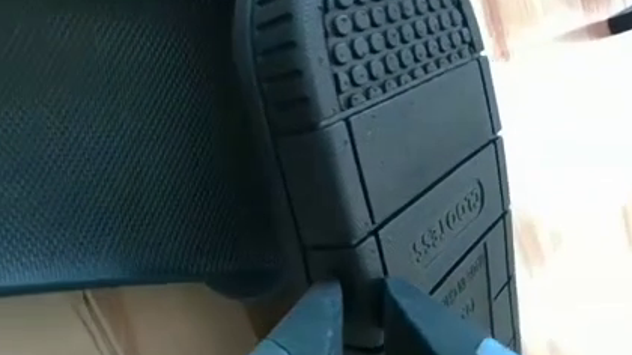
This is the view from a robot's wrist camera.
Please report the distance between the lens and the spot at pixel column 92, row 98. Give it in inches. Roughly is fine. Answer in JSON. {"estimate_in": 5}
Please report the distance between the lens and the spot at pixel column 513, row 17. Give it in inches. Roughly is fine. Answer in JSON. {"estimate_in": 11}
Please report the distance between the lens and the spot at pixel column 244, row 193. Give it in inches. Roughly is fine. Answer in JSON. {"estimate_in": 6}
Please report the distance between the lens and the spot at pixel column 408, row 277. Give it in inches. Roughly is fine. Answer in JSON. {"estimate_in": 4}
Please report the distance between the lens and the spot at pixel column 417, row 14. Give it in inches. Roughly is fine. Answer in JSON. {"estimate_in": 5}
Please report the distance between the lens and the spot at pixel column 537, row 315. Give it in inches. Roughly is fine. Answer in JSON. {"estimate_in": 10}
